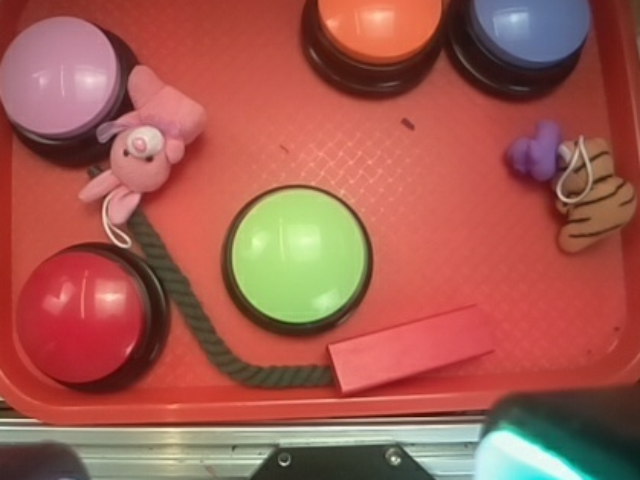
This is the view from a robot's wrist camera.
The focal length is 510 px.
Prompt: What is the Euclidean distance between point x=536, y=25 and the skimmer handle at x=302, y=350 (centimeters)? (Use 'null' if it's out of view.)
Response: null

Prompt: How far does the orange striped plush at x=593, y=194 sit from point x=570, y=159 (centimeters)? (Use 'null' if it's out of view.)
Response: About 2.4 cm

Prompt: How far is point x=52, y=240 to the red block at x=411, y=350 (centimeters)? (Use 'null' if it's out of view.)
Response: About 22.3 cm

